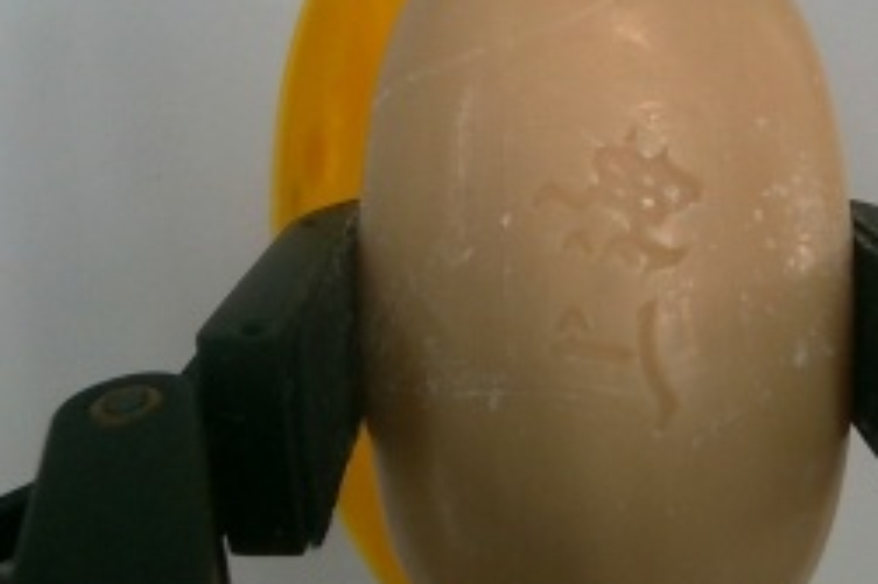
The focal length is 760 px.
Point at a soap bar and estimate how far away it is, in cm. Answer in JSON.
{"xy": [606, 239], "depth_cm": 7.1}
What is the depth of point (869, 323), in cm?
8.3
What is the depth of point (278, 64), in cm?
16.6
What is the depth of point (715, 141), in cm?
7.4
